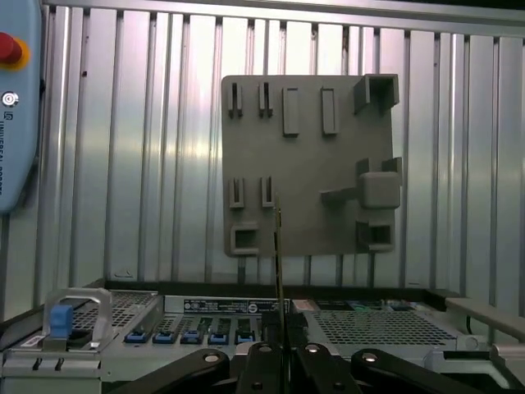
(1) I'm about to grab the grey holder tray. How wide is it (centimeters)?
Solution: 19.9
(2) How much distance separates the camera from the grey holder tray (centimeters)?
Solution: 38.9
